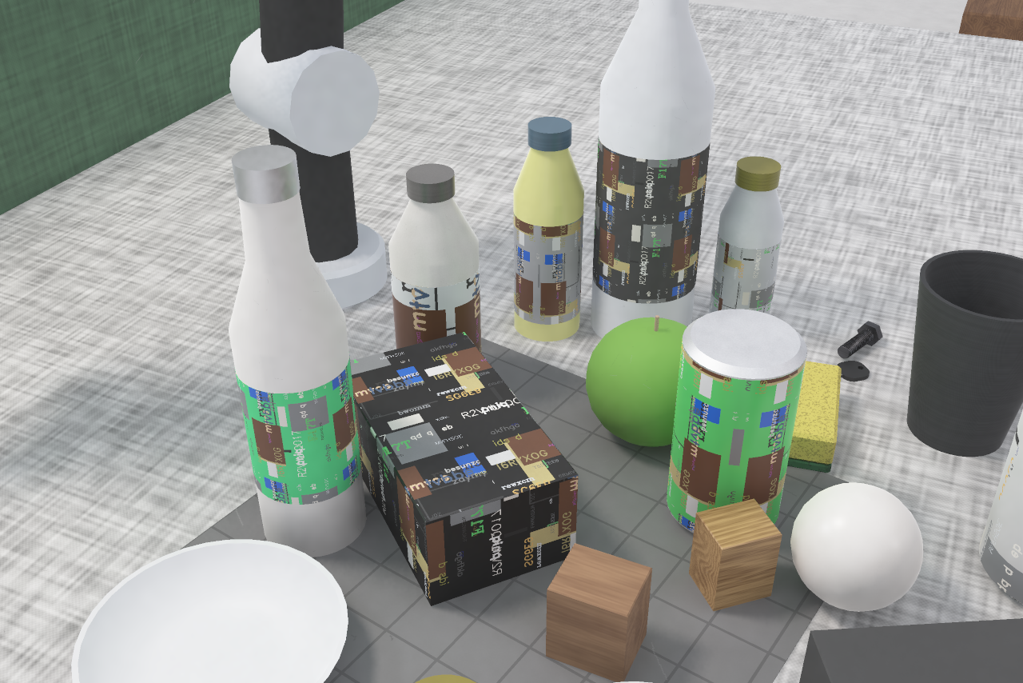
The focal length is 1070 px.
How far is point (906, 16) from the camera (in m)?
3.598
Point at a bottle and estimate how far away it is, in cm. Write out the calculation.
Pixel: (434, 262)
Opposite edges: (431, 164), (436, 338)
Size in pixels = √((436 - 431)² + (338 - 164)²) = 174 px
Actual size ≈ 11.1 cm
Depth = focal length × actual size / size in pixels = 1070 × 11.1 / 174 = 68.3 cm
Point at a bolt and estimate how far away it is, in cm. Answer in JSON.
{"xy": [860, 340], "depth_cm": 77.4}
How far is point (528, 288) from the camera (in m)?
0.775
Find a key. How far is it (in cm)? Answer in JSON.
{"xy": [853, 371], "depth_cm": 75.6}
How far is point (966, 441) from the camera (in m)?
0.674
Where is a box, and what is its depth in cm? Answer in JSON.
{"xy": [459, 468], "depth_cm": 57.8}
